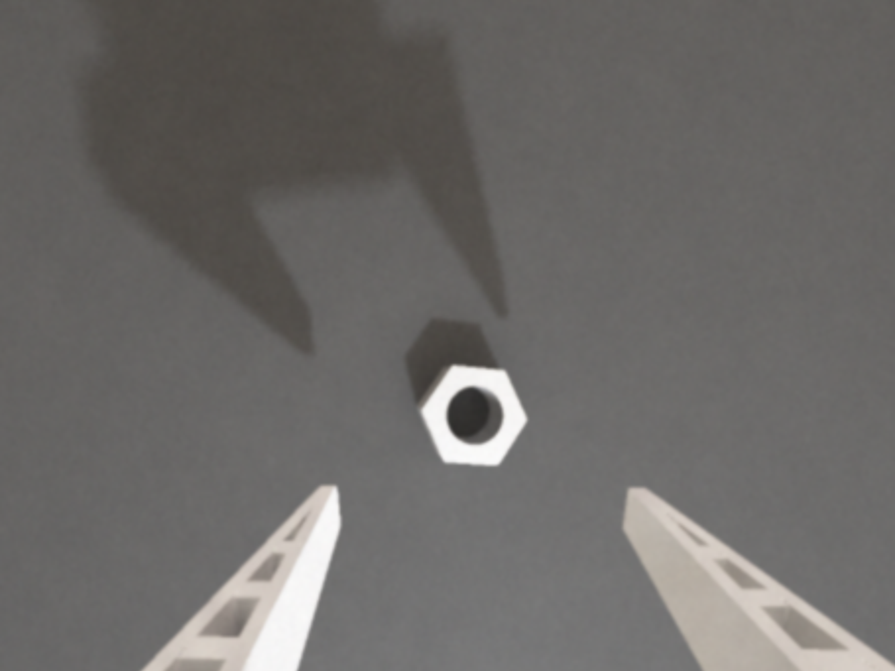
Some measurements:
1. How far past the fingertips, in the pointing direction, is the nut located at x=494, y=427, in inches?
1.7 in.
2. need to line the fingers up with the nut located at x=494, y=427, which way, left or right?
Right.
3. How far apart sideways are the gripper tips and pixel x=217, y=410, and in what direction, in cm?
Left: 8.9 cm.
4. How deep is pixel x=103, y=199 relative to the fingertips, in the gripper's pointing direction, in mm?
59 mm.
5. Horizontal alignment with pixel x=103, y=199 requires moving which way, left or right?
Left.
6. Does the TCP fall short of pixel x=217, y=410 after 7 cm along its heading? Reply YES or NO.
NO.
